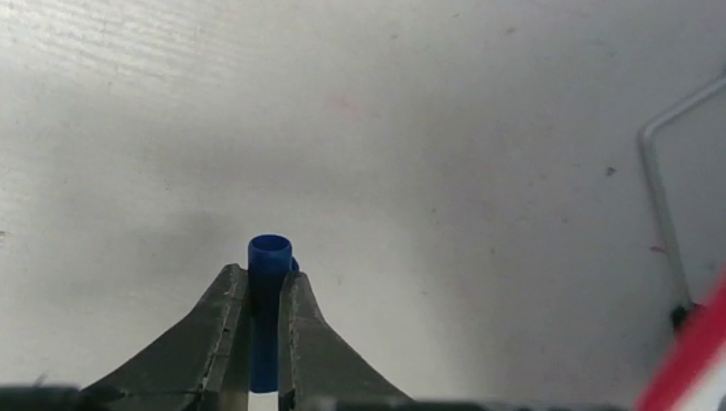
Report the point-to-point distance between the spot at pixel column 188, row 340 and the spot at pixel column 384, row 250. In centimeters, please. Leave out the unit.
15.5

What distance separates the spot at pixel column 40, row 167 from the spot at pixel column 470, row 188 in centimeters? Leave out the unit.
16.6

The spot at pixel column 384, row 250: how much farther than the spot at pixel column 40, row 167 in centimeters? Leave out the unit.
6.3

